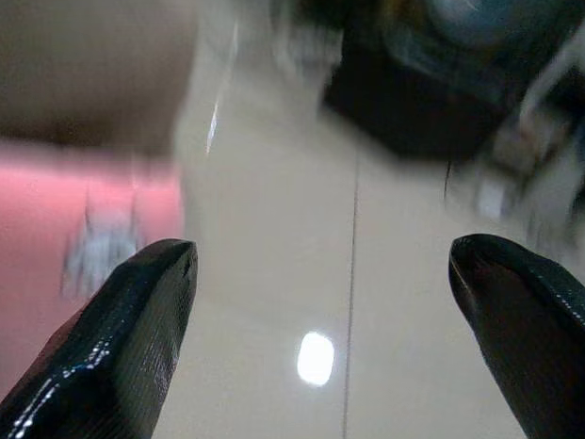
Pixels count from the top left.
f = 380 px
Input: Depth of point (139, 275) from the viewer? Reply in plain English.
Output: Roughly 72 mm from the viewpoint.
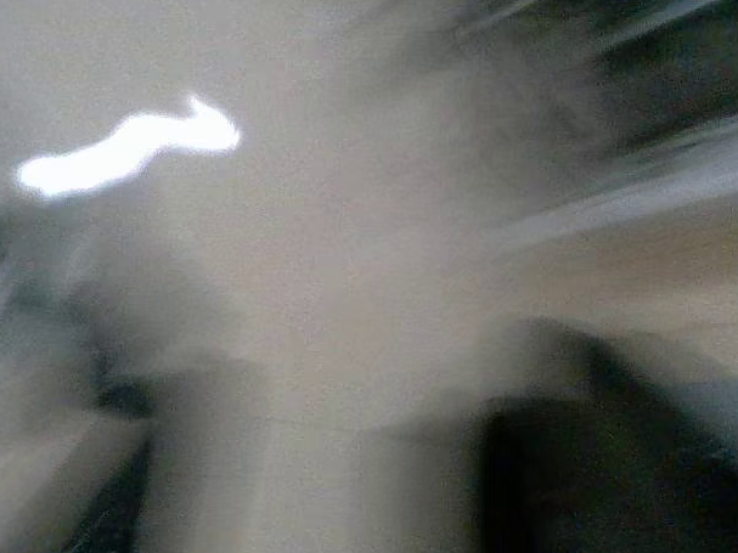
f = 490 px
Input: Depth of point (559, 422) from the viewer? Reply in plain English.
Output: Roughly 122 mm from the viewpoint.
